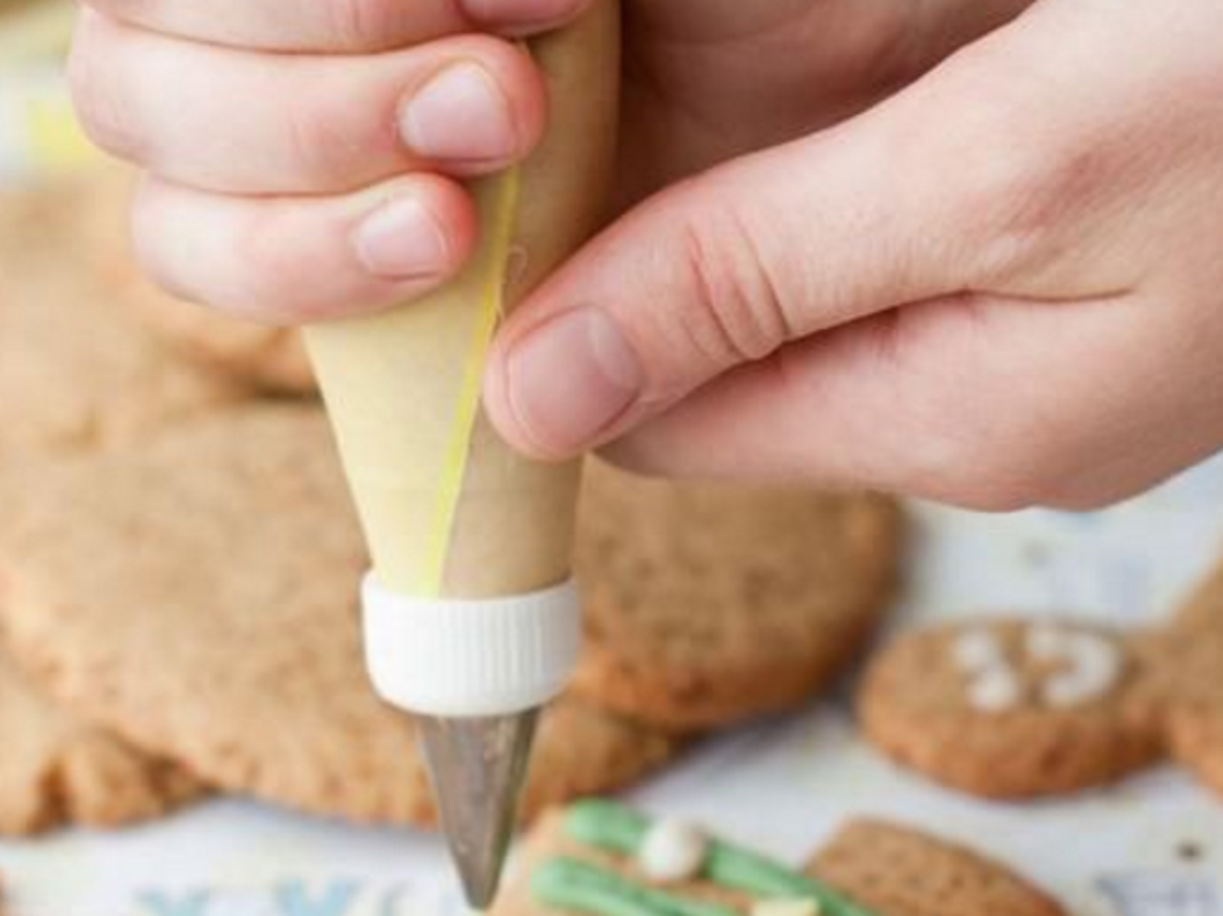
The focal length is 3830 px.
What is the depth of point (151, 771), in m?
0.505
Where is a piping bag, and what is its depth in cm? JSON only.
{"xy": [466, 483], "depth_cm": 38.2}
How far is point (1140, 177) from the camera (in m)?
0.371
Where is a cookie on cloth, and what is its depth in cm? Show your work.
Pixel: (244, 626)
Edge pixels: (25, 516), (625, 783)
Span in pixels = √((625 − 25)² + (783 − 516)²) = 657 px
Physical span ≈ 8.9 cm
Depth = focal length × physical span ÷ span in pixels = 3830 × 8.9 ÷ 657 = 51.9 cm
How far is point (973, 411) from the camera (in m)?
0.392
